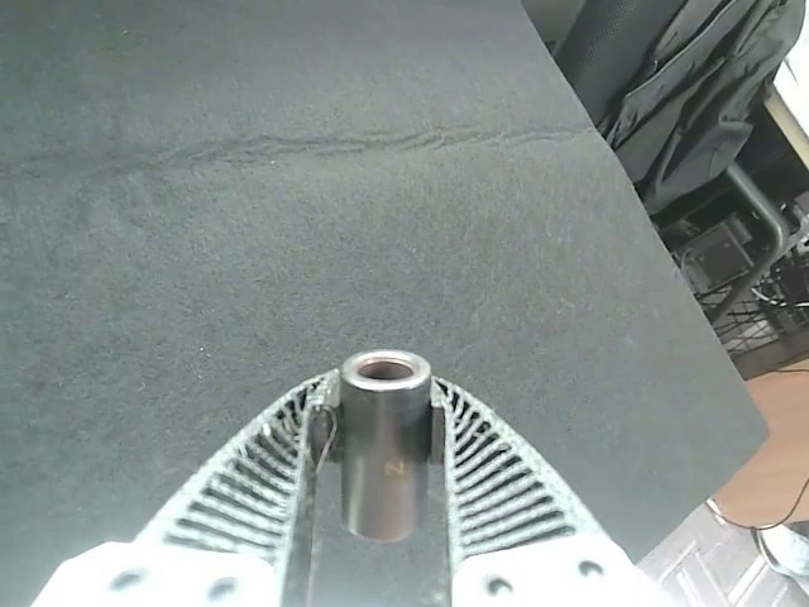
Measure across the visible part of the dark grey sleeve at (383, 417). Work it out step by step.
True span ≈ 4.4 cm
Opposite edges: (383, 349), (383, 540)
Span in pixels = 540 - 349 = 191 px
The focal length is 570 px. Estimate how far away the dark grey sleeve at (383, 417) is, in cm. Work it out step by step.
Distance from the camera = focal length · true span / span in pixels = 570 · 4.4 / 191 = 13.1 cm
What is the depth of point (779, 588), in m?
1.265
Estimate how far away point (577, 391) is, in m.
0.374
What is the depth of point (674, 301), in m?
0.477
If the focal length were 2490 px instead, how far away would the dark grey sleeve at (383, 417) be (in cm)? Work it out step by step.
Distance from the camera = focal length · true span / span in pixels = 2490 · 4.4 / 191 = 57.4 cm
